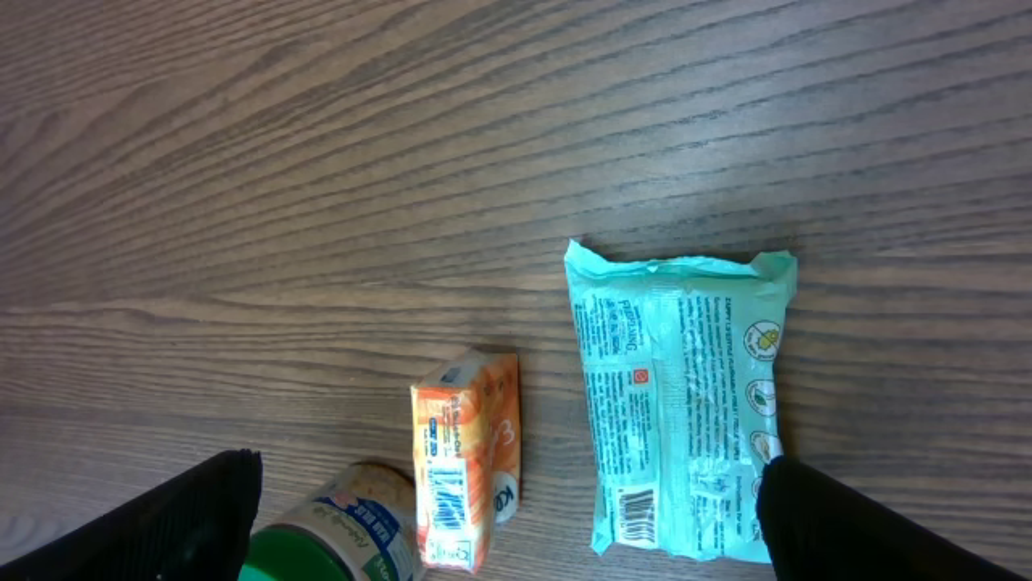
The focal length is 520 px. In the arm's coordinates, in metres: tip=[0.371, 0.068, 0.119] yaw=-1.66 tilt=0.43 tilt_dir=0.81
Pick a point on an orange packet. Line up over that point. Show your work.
Orange packet: pixel (468, 394)
Spot straight below the gripper: (607, 341)
Offset right in the image ≈ -0.046 m
Offset up in the image ≈ -0.018 m
Image right, in the arm's axes = (cos(yaw), sin(yaw)) = (cos(-1.66), sin(-1.66)) = (-0.089, -0.996)
Image up, in the arm's axes = (-sin(yaw), cos(yaw)) = (0.996, -0.089)
Move = offset right × image right + offset up × image up = -0.046 × (-0.089, -0.996) + (-0.018) × (0.996, -0.089) = (-0.014, 0.047) m
Goal = tip + move = (0.371, 0.068) + (-0.014, 0.047) = (0.357, 0.115) m
Distance to move = √((-0.014)² + 0.047²) = 0.049 m
Lined up to begin with (within 0.02 m)? 0.049 ≥ 0.02, so no
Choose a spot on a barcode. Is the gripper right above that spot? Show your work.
Barcode: pixel (636, 502)
Spot straight below the gripper: (607, 341)
Offset right in the image ≈ 0.013 m
Offset up in the image ≈ -0.063 m
Image right, in the arm's axes = (cos(yaw), sin(yaw)) = (cos(-1.66), sin(-1.66)) = (-0.089, -0.996)
Image up, in the arm's axes = (-sin(yaw), cos(yaw)) = (0.996, -0.089)
Move = offset right × image right + offset up × image up = 0.013 × (-0.089, -0.996) + (-0.063) × (0.996, -0.089) = (-0.064, -0.007) m
Goal = tip + move = (0.371, 0.068) + (-0.064, -0.007) = (0.307, 0.061) m
Distance to move = √((-0.064)² + (-0.007)²) = 0.064 m
Lined up (within 0.02 m)? 0.064 ≥ 0.02, so no
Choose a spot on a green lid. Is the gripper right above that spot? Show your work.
Green lid: pixel (292, 555)
Spot straight below the gripper: (607, 341)
Offset right in the image ≈ -0.110 m
Offset up in the image ≈ -0.084 m
Image right, in the arm's axes = (cos(yaw), sin(yaw)) = (cos(-1.66), sin(-1.66)) = (-0.089, -0.996)
Image up, in the arm's axes = (-sin(yaw), cos(yaw)) = (0.996, -0.089)
Move = offset right × image right + offset up × image up = -0.110 × (-0.089, -0.996) + (-0.084) × (0.996, -0.089) = (-0.074, 0.117) m
Goal = tip + move = (0.371, 0.068) + (-0.074, 0.117) = (0.297, 0.185) m
Distance to move = √((-0.074)² + 0.117²) = 0.138 m
Lined up (within 0.02 m)? 0.138 ≥ 0.02, so no
